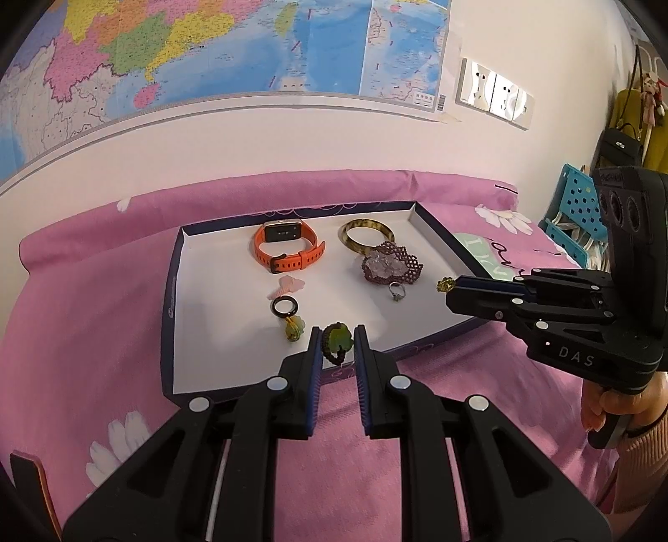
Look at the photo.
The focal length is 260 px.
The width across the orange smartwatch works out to 6.8 centimetres.
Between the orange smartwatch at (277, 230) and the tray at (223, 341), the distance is 13.2 centimetres.
